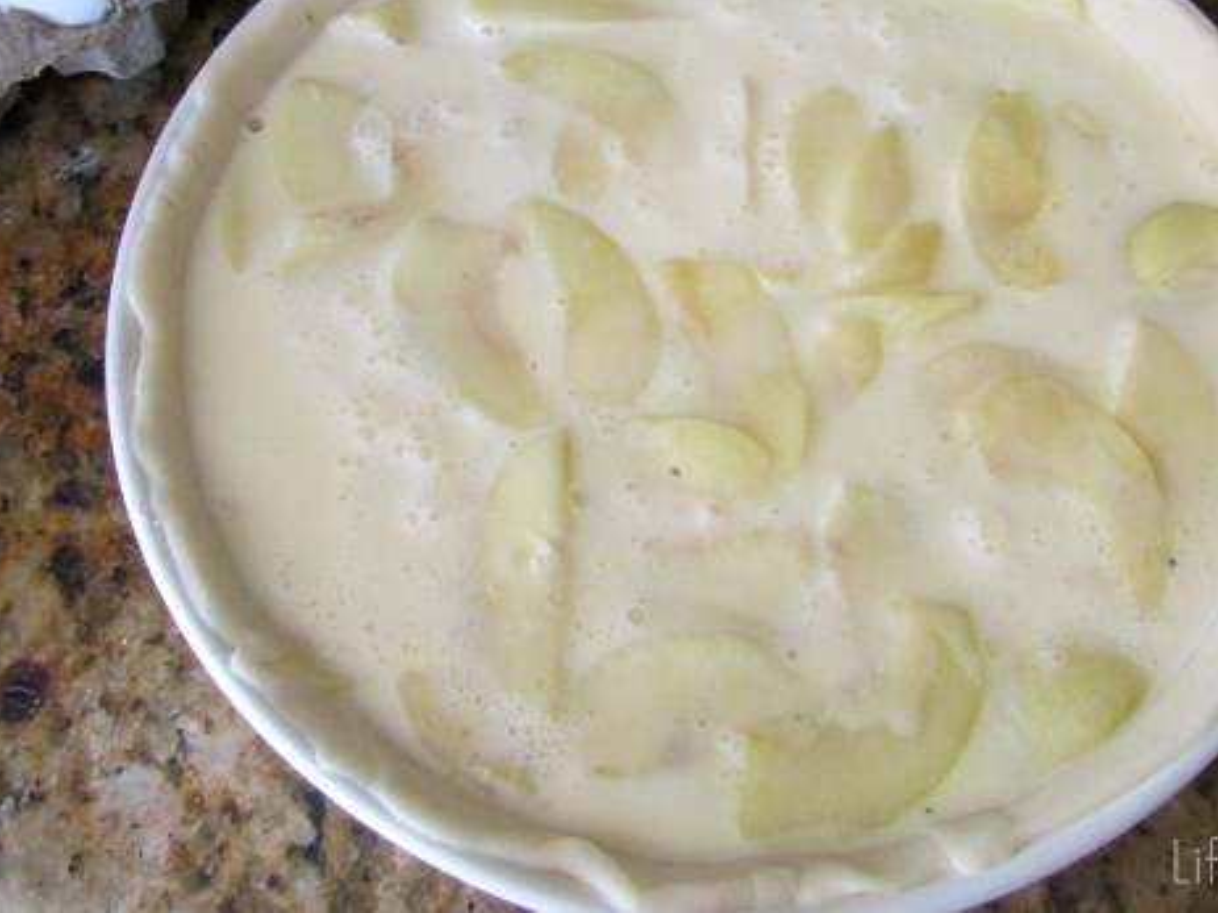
The breadth of the apple slice seen at column 527, row 567 is about 2 centimeters.
The distance between the lens and the white ceramic pie dish seen at column 561, row 864 is 43 centimeters.
